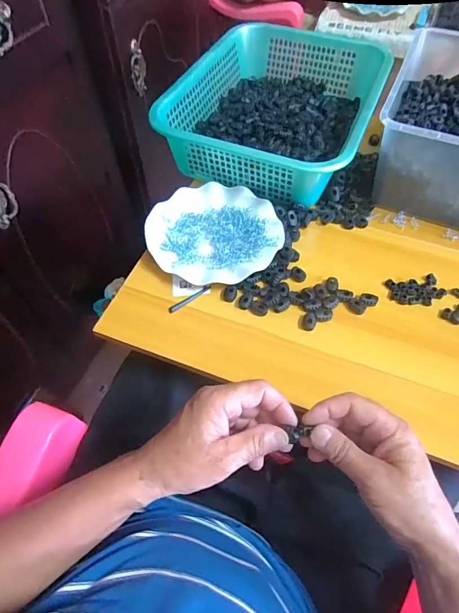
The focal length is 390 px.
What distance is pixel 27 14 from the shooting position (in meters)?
0.491

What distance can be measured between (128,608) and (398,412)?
0.311m

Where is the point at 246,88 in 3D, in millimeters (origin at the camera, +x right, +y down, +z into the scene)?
(33, -423, 751)

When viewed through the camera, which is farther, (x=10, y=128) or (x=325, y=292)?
(x=10, y=128)

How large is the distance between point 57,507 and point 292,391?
255 mm

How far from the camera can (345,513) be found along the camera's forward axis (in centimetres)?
42.2

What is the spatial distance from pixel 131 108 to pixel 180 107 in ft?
0.504

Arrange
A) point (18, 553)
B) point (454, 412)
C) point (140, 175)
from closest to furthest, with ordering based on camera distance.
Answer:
point (18, 553)
point (454, 412)
point (140, 175)

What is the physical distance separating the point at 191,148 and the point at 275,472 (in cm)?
45.8

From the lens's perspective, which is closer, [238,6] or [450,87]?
[450,87]

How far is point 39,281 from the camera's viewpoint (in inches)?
27.81

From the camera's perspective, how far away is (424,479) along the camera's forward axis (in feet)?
0.952

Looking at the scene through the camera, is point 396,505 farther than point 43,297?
No

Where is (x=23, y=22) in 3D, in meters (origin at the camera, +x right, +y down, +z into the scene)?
(-0.262, -0.360, 0.490)

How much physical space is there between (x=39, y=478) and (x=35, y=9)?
57.3 cm

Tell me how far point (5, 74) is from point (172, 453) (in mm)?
529

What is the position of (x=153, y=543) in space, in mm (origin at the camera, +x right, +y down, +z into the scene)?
(-64, 201, 327)

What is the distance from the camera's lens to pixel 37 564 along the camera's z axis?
0.935 feet

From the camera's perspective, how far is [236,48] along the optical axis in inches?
28.19

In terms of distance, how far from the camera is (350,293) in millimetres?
494

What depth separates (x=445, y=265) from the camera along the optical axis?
519 millimetres

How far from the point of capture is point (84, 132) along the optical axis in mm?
688

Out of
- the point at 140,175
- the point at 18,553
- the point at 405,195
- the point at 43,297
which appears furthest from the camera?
the point at 140,175
